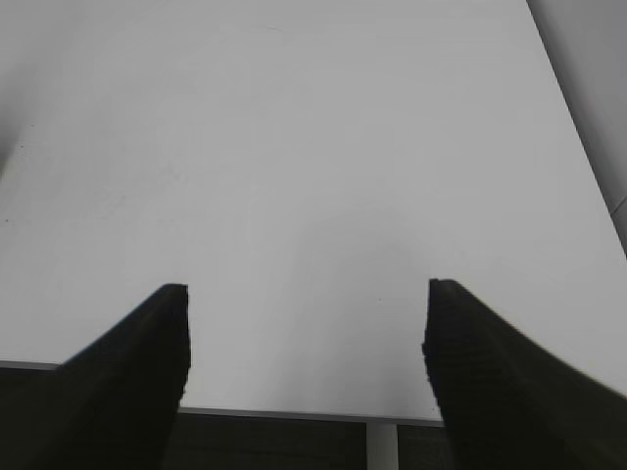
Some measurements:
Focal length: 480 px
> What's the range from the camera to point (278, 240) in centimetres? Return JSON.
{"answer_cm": 40.4}
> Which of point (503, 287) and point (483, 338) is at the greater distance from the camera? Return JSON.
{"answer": "point (503, 287)"}
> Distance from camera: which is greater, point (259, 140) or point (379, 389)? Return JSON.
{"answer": "point (259, 140)"}
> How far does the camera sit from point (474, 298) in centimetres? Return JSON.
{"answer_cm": 10.7}
